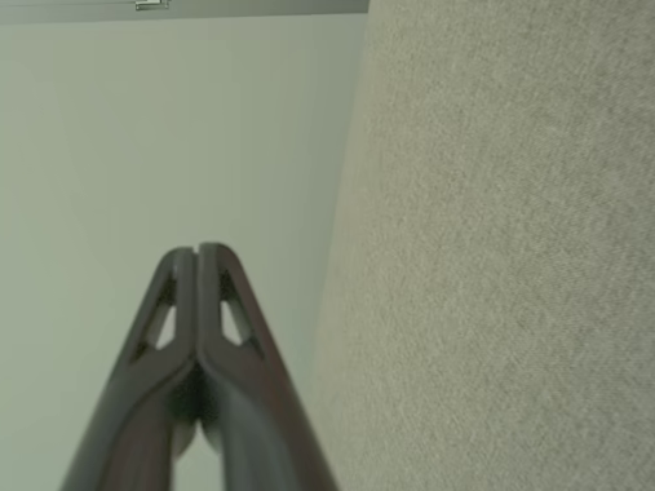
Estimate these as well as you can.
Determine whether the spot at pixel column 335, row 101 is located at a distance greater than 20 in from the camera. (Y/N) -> Y
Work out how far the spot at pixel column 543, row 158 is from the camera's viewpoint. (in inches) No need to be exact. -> 9 in
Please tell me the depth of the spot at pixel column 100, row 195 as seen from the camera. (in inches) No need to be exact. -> 30 in
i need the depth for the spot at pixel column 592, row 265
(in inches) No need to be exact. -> 8 in
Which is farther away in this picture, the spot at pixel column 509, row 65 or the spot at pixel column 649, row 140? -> The spot at pixel column 509, row 65
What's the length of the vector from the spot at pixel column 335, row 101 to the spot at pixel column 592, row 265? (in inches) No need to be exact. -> 24 in
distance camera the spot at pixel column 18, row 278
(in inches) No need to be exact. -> 31 in
